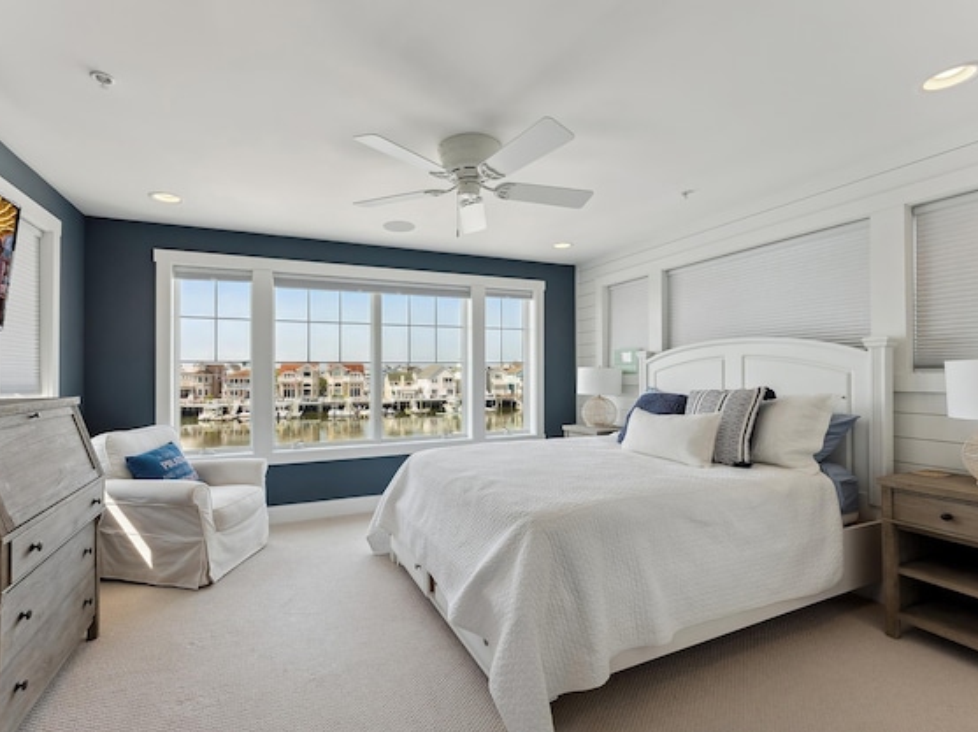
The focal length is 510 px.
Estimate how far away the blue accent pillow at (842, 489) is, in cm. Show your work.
Opposite edges: (833, 462), (856, 513)
Physical size ≈ 29.6 cm
Apparent size = √((856 - 833)² + (513 - 462)²) = 56 px
Distance from the camera = focal length · physical size / apparent size = 510 · 29.6 / 56 = 269.6 cm
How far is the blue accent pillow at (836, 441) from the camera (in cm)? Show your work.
Opposite edges: (847, 413), (818, 463)
Physical size ≈ 31.7 cm
Apparent size = √((847 - 818)² + (463 - 413)²) = 58 px
Distance from the camera = focal length · physical size / apparent size = 510 · 31.7 / 58 = 278.7 cm
